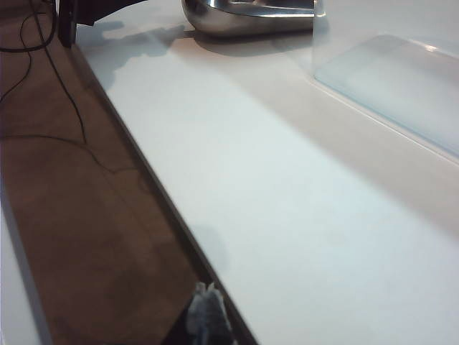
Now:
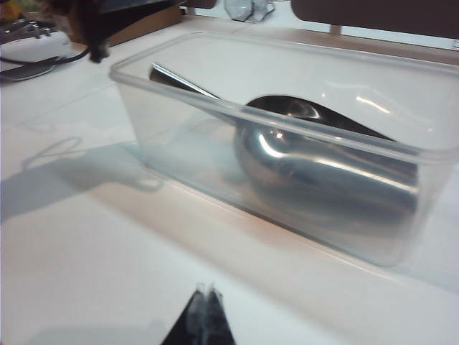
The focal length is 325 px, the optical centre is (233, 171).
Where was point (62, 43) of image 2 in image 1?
out of view
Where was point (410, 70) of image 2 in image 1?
out of view
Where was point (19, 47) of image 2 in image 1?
out of view
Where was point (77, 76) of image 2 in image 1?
out of view
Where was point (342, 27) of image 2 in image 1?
out of view
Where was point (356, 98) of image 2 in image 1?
out of view
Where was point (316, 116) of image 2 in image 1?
out of view
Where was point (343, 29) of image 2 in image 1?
out of view
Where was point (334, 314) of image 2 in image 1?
out of view
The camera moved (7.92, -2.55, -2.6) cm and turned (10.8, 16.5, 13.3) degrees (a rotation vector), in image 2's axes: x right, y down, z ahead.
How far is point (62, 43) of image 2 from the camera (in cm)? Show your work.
Same point in image 1: out of view, so can't triangulate
Depth by eye ~ 58.9 cm
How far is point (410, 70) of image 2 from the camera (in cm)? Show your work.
Same point in image 1: out of view, so can't triangulate
Depth by eye ~ 27.7 cm
